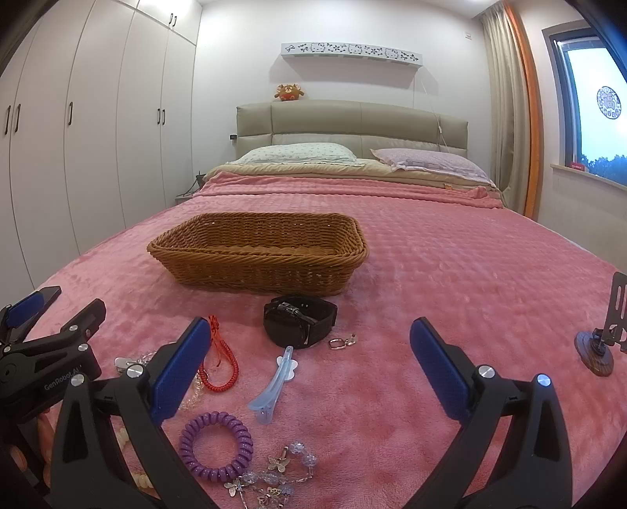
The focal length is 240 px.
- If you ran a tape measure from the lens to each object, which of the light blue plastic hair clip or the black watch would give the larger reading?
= the black watch
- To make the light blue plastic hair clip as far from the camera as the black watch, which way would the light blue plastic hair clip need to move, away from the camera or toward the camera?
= away from the camera
